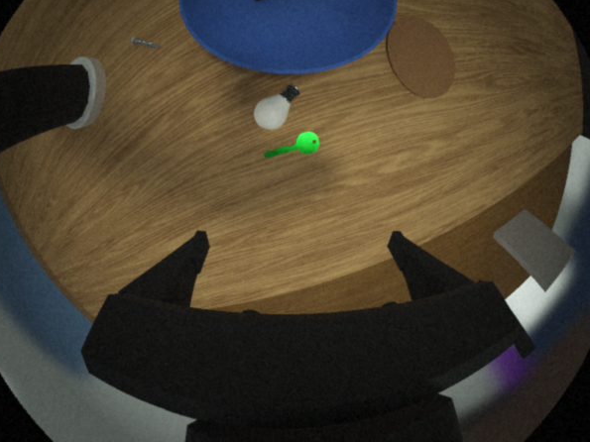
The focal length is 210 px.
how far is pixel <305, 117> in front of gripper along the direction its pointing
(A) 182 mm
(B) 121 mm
B
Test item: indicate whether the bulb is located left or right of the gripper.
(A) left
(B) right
A
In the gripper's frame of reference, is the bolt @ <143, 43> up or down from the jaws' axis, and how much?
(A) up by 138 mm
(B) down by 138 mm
A
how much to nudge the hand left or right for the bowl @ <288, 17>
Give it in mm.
left by 4 mm
